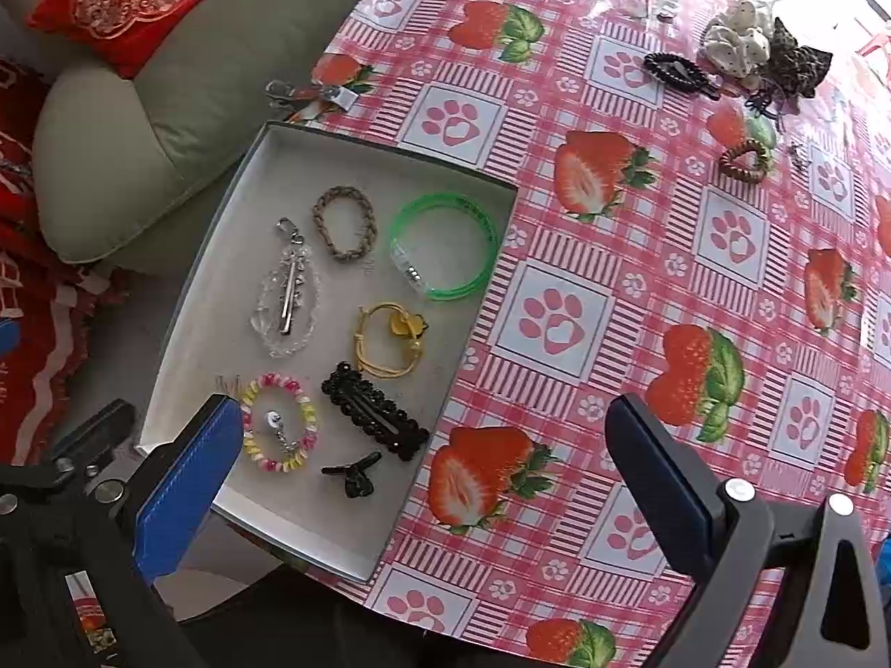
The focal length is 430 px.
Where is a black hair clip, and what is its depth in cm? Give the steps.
Pixel: (370, 409)
Endpoints: (330, 375), (418, 450)
Apparent span = √((418 - 330)² + (450 - 375)²) = 116 px
Real span ≈ 8.0 cm
Depth = focal length × real span / apparent span = 430 × 8.0 / 116 = 29.7 cm
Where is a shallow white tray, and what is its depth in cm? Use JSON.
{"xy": [303, 510], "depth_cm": 27.6}
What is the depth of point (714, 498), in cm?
6.5
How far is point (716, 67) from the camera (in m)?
0.325
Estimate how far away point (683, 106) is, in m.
0.319
